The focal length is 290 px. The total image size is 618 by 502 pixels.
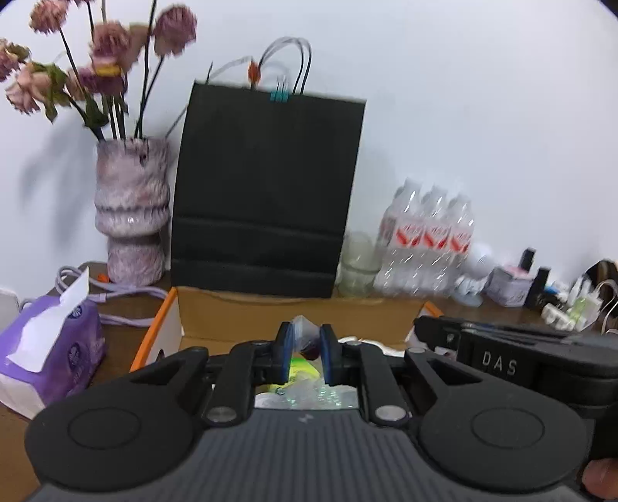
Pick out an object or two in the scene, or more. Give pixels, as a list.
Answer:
- box (294,309)

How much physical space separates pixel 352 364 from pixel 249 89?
0.395 m

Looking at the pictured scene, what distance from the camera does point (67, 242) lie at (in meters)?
0.482

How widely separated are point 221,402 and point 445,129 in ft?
1.997

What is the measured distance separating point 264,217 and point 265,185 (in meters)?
0.047

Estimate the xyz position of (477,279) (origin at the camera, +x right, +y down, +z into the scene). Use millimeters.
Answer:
(381, 46, 566)

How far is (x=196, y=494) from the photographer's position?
0.111 ft

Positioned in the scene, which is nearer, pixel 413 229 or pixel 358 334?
pixel 358 334

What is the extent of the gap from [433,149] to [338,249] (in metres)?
0.301

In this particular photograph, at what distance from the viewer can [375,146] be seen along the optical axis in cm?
50.1

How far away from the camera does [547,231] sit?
0.621m

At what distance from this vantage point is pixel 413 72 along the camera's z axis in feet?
1.475

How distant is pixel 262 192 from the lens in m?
0.399

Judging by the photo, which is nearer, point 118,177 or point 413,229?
point 118,177

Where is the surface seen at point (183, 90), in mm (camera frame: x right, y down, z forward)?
(-222, -300, 419)

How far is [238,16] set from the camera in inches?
14.85

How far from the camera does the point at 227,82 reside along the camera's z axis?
1.325 ft

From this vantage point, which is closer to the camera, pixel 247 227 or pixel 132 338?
pixel 132 338
